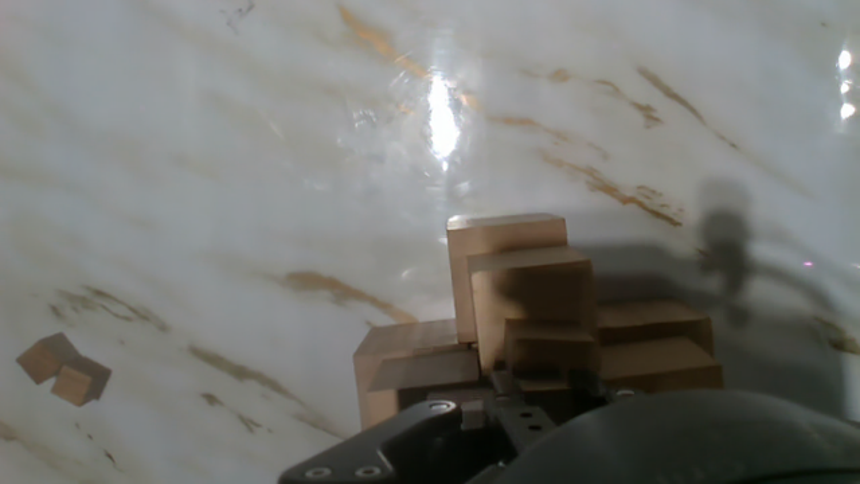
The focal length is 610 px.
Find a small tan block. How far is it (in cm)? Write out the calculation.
Pixel: (51, 351)
Edge pixels: (36, 342), (59, 370)
Span in the image = √((59 - 36)² + (370 - 342)²) = 36 px
True span ≈ 2.1 cm
Depth = focal length · true span / span in the image = 610 · 2.1 / 36 = 35.6 cm
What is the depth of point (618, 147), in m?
0.348
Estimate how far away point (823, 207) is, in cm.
34.7
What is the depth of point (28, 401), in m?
0.377
